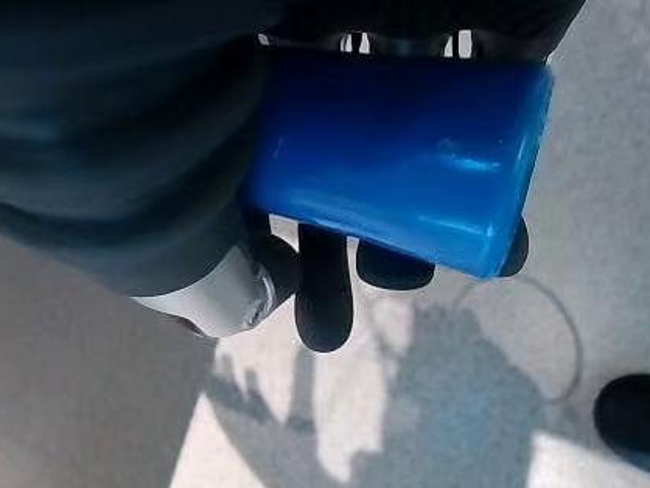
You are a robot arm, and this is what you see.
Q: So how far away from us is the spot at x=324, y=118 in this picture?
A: Seen from the camera, the spot at x=324, y=118 lies at a depth of 8.8cm.
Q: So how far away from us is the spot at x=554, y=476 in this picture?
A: Seen from the camera, the spot at x=554, y=476 lies at a depth of 33.6cm.
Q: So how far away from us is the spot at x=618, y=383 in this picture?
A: Seen from the camera, the spot at x=618, y=383 lies at a depth of 34.0cm.
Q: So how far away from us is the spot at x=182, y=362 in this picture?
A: Seen from the camera, the spot at x=182, y=362 lies at a depth of 42.7cm.
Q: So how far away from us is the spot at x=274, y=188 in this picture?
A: Seen from the camera, the spot at x=274, y=188 lies at a depth of 9.2cm.
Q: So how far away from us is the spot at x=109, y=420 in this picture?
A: Seen from the camera, the spot at x=109, y=420 lies at a depth of 43.7cm.
